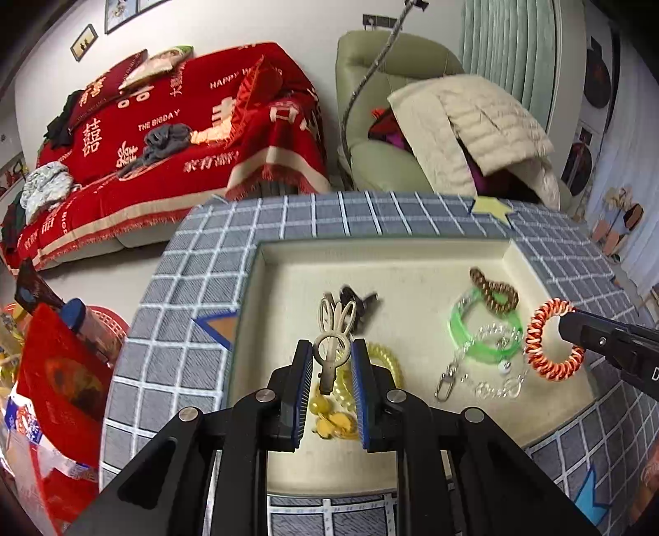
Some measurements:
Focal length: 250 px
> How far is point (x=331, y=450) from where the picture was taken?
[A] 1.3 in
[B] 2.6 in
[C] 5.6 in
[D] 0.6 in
C
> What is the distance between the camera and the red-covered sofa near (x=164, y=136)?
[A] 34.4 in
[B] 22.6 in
A
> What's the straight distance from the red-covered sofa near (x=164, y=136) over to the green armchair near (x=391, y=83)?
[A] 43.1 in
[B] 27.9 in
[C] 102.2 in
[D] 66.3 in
A
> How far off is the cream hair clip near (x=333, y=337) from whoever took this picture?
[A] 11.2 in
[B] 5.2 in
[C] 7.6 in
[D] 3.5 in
B
